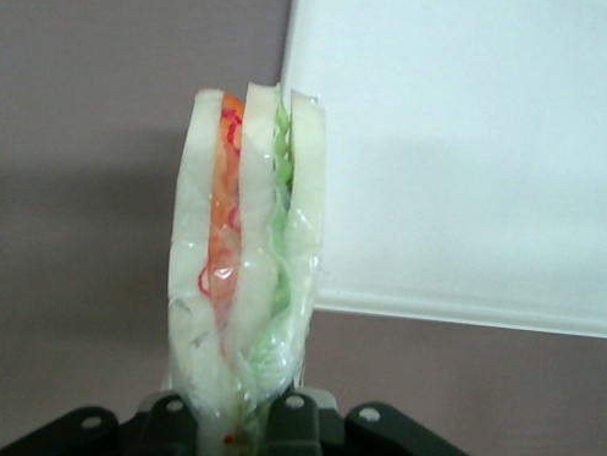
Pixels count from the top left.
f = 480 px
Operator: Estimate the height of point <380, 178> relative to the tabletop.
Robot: 0.0 inches.
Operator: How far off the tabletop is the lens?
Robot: 13.0 inches.
